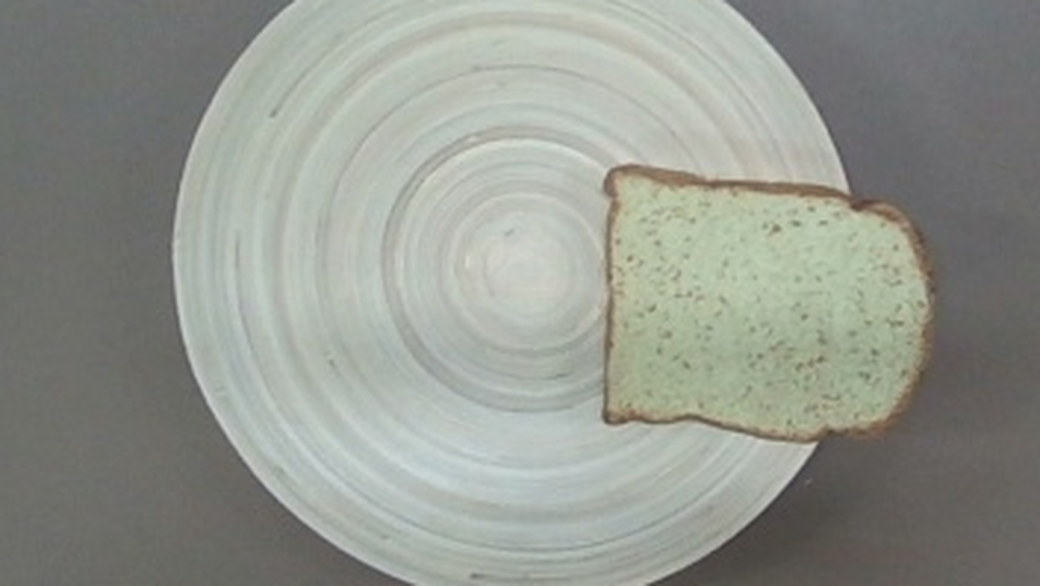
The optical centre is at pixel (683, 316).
Question: Give three numbers, x, y, z, in cm: the position of the bread slice relative to the camera, with axes x right, y down, z forward.
Answer: (3.7, -0.5, 48.3)

